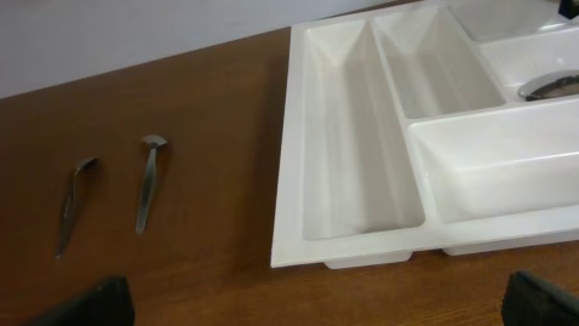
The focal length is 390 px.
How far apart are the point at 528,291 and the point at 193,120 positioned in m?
0.41

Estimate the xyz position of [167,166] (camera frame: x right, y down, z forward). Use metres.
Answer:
(-0.118, 0.003, 0.396)

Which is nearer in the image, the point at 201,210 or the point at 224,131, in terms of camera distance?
the point at 201,210

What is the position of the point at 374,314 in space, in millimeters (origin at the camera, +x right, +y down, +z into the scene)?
(53, 92, 238)

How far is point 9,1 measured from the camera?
539 mm

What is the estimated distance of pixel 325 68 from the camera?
454 mm

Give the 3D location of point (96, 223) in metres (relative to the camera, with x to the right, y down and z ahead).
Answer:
(-0.168, 0.053, 0.360)

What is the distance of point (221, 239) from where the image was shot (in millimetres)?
311

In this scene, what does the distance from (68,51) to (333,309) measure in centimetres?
54.0

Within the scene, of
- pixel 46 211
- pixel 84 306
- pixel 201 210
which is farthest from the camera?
pixel 46 211

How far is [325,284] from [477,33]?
0.34 m

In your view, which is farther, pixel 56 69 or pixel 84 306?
pixel 56 69

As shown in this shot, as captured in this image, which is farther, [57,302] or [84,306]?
[57,302]

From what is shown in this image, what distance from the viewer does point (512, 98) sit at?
284 mm

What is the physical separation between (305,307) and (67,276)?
0.20m

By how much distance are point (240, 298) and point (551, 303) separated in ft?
0.73

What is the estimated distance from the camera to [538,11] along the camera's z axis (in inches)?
16.03

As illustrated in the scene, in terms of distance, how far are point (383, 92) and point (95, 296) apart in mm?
320

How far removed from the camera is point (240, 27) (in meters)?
0.58

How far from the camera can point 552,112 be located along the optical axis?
0.878ft

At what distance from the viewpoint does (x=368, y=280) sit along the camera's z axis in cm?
25.5

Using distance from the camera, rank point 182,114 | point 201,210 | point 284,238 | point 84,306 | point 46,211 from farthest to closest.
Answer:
point 182,114 > point 46,211 > point 201,210 > point 284,238 > point 84,306

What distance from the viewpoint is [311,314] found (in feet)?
0.82
